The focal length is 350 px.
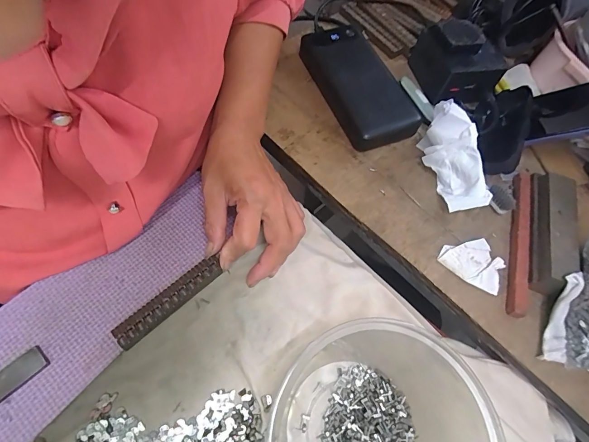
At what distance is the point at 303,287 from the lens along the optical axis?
0.307m

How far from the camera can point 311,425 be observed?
0.268 metres

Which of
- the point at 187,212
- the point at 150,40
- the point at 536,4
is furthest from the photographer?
the point at 536,4

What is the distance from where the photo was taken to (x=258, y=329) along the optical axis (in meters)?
0.288

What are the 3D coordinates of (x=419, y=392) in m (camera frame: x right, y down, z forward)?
(0.100, 0.137, 0.277)

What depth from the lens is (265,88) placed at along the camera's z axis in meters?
0.339

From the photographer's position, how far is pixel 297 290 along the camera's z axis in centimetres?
30.6

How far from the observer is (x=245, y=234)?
0.269m

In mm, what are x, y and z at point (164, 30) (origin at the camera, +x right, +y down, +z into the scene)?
(-77, -113, 203)

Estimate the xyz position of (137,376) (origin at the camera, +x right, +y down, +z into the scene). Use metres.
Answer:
(-0.119, 0.118, 0.262)

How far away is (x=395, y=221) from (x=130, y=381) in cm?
25.5

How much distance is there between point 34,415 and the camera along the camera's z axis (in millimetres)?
245

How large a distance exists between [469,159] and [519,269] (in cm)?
10.6

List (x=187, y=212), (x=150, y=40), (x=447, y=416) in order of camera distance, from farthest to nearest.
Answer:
(x=187, y=212) → (x=447, y=416) → (x=150, y=40)

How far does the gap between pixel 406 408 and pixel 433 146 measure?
9.13 inches

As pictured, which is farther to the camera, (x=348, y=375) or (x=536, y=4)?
(x=536, y=4)

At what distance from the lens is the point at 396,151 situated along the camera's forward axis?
360 millimetres

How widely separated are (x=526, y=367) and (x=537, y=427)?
2.03 inches

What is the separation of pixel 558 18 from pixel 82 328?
0.543m

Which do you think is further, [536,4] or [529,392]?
[536,4]

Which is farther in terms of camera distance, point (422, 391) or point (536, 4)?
point (536, 4)

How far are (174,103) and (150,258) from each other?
5.63 inches

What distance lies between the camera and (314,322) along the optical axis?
0.294 m
